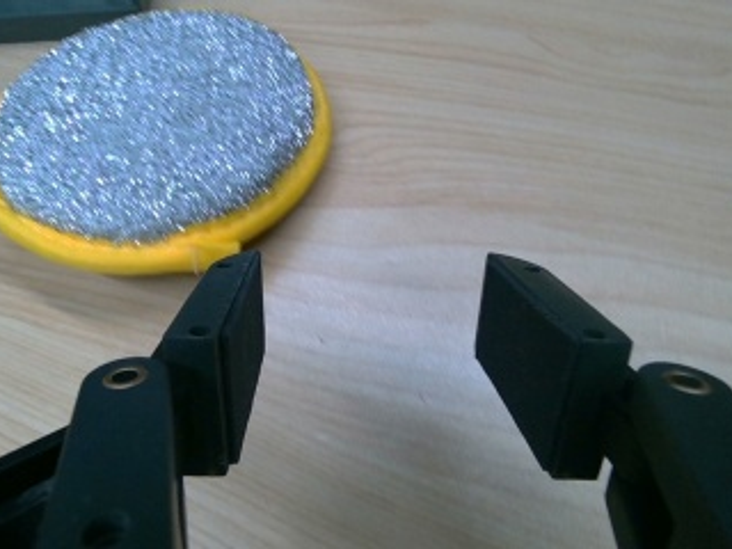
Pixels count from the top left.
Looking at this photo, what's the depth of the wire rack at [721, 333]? I don't see any wire rack in this image.
Camera distance of point [566, 383]? Relative to the camera, point [566, 383] sits at a depth of 7.6 cm.
Find a scrubber. Give the pixel, then the depth in centimeters. [149, 142], 15.1 cm
depth from camera for point [261, 378] The image puts point [261, 378] at a depth of 14.4 cm.
